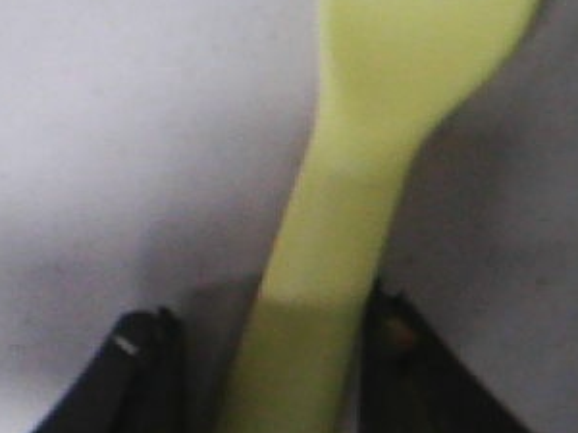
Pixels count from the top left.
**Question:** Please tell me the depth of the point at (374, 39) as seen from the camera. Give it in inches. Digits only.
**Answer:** 4.4

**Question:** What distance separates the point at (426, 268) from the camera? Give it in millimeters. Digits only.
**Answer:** 127

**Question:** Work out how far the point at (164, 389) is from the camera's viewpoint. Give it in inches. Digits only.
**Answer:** 3.9

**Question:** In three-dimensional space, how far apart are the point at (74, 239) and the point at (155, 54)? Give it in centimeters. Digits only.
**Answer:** 2.8

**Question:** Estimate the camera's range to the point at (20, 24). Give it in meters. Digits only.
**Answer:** 0.120

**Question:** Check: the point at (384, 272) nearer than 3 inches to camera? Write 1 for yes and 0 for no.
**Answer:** 0

